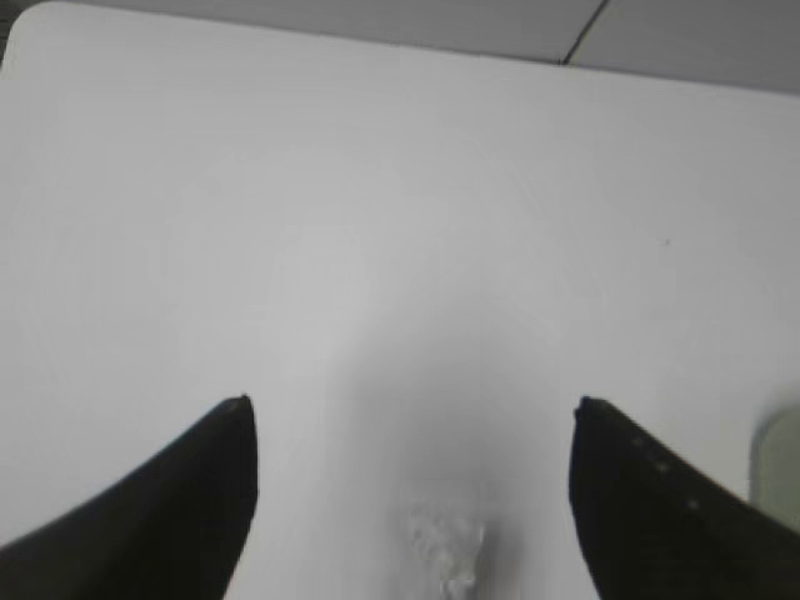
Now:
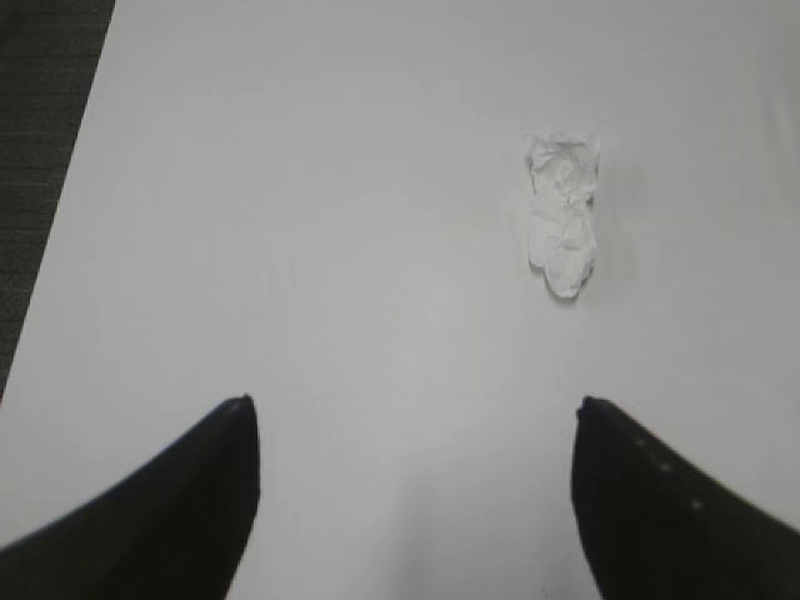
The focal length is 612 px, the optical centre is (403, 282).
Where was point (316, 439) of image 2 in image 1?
out of view
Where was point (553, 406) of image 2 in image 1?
out of view
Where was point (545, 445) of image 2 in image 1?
out of view
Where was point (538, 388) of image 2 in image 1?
out of view
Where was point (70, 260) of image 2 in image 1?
out of view
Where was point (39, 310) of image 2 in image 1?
out of view
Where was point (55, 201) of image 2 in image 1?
out of view
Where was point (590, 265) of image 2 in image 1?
out of view
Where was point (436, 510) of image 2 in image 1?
out of view
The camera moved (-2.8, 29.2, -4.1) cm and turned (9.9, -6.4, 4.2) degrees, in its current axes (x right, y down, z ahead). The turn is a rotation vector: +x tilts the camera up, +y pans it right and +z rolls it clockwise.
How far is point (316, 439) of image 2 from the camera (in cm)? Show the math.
Match in image 1: out of view, so can't triangulate
Estimated depth ≈ 34.9 cm
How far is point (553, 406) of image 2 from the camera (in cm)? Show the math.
Match in image 1: out of view, so can't triangulate
Estimated depth ≈ 34.1 cm
